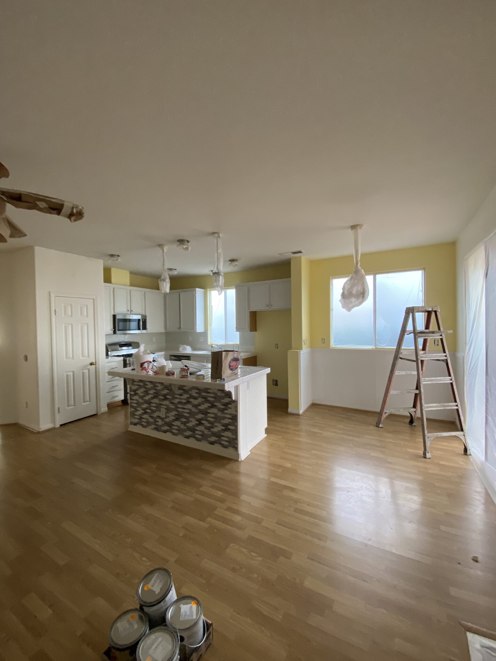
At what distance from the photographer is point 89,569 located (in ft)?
5.36

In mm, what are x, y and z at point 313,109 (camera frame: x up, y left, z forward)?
(1111, -331, 1341)

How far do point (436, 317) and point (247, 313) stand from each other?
311 cm

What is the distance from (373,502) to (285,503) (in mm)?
725

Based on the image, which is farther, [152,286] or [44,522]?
[152,286]

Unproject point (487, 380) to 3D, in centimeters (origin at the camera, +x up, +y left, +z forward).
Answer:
(-44, -213, 236)

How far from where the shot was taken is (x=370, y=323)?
439cm

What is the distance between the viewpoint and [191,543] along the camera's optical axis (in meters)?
1.82

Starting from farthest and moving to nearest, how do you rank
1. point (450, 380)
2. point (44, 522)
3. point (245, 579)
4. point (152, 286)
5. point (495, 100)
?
point (152, 286), point (450, 380), point (44, 522), point (245, 579), point (495, 100)

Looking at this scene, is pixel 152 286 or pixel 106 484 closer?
pixel 106 484

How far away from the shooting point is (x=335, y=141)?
5.17ft

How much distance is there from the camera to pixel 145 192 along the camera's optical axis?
7.15 feet

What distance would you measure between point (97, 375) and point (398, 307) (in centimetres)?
507

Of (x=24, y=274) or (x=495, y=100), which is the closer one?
(x=495, y=100)

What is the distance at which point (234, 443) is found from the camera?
9.84 ft

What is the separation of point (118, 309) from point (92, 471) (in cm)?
327

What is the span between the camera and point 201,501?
225 cm

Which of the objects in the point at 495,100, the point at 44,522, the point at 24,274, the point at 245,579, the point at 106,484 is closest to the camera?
the point at 495,100

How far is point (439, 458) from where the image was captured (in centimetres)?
287

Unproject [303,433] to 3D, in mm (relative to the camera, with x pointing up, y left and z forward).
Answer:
(-1395, -753, 3619)

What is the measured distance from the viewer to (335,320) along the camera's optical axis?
15.4 ft

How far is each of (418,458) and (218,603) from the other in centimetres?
247

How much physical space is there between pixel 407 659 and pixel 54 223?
4.15 meters
